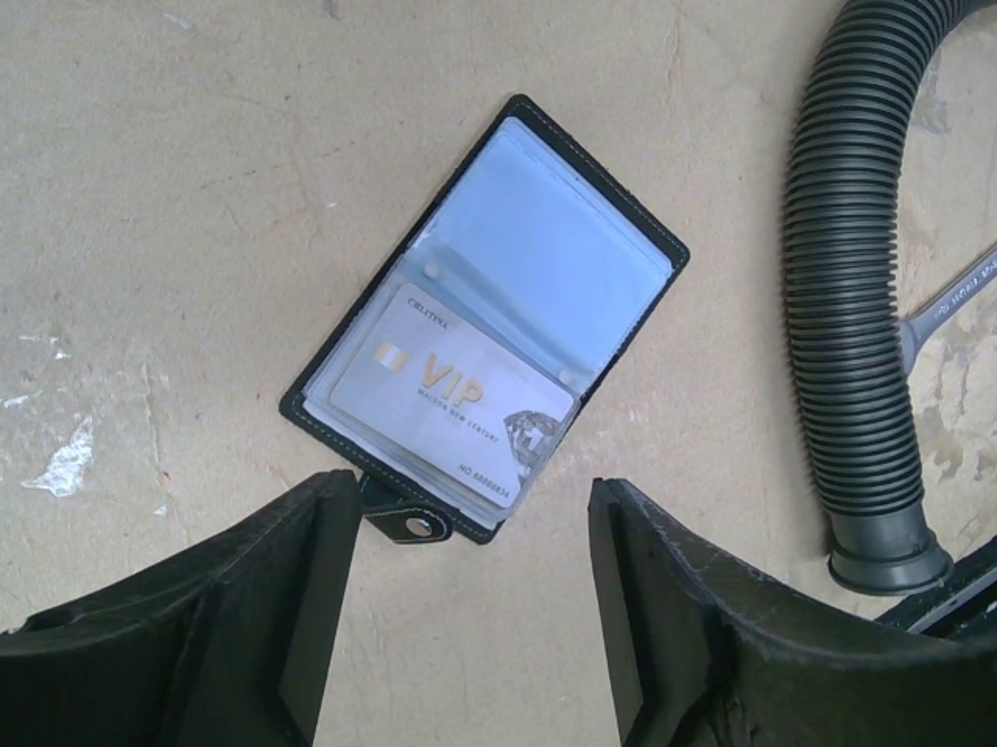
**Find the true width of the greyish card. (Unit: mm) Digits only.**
54

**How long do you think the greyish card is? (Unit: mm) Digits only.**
88

